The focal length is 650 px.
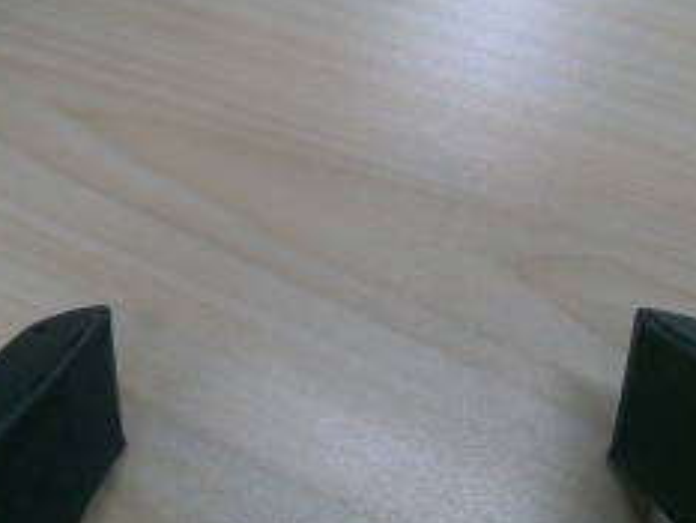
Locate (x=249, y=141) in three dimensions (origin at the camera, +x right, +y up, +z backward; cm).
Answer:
(-2.0, 2.5, -13.5)

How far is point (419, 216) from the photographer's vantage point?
0.417 feet

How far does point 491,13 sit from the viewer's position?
159 millimetres

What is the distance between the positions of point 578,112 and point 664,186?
2.4 centimetres

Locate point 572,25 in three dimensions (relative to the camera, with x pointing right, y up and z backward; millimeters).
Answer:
(52, 55, -158)

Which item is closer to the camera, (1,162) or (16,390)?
(16,390)

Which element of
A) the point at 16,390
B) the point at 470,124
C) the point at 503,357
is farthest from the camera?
the point at 470,124

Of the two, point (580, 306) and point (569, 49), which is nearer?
point (580, 306)

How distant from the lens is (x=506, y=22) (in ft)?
0.516

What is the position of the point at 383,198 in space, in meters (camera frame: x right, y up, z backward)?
(0.007, 0.012, -0.129)

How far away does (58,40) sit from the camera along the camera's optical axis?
0.147 metres

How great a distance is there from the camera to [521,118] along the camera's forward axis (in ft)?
0.464

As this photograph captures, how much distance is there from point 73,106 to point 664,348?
0.396ft

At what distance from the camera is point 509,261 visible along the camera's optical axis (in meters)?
0.123

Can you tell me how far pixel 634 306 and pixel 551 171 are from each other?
0.032 m

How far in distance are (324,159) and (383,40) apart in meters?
0.038

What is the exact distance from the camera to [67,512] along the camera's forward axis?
0.072 metres

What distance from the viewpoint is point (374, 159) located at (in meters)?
0.134

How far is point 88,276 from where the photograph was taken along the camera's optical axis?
0.116 m

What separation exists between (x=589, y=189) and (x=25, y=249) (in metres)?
0.110

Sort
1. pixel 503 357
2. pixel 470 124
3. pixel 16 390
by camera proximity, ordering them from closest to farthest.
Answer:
pixel 16 390, pixel 503 357, pixel 470 124

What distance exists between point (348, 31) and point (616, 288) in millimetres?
82

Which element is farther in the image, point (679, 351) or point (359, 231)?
point (359, 231)
